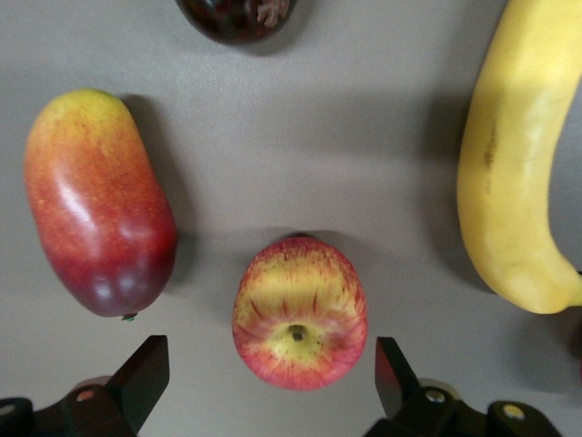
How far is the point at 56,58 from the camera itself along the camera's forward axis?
19.5 centimetres

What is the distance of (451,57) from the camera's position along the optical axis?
7.10 inches

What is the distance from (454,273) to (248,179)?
0.14 meters

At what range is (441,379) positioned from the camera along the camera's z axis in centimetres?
24.2

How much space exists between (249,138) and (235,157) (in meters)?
0.01

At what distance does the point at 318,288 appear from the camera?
0.526 feet

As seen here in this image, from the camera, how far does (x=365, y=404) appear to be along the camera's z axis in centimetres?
25.4

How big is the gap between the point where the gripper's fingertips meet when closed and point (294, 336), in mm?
14

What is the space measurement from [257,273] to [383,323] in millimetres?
105

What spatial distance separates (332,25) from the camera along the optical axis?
7.07 inches

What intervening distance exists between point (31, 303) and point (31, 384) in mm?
75

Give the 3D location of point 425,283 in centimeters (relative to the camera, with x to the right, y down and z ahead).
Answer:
(8.2, 3.8, 22.0)

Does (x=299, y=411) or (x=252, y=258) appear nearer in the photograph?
(x=252, y=258)

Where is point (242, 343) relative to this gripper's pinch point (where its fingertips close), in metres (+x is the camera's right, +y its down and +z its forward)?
(-0.015, -0.004, 0.006)

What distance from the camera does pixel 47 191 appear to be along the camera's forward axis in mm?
161

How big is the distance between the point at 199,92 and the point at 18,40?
0.10 metres

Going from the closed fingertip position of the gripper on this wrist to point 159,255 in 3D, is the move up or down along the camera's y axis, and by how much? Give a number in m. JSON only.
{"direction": "up", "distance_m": 0.045}

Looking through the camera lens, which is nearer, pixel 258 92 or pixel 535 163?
pixel 535 163

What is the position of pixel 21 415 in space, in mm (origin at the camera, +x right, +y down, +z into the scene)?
(-74, 52, 95)

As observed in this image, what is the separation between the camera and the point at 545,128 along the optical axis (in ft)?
0.50

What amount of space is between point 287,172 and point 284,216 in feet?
0.09

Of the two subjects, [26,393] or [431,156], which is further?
[26,393]

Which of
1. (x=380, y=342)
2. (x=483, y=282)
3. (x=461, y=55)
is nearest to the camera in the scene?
(x=380, y=342)

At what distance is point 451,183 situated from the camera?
0.20m

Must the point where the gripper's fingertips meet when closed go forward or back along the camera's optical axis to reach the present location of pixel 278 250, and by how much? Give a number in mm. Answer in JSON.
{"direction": "forward", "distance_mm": 24}

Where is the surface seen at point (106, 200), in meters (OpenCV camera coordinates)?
(-0.088, -0.010, 0.165)

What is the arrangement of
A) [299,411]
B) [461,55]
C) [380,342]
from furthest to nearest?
[299,411]
[461,55]
[380,342]
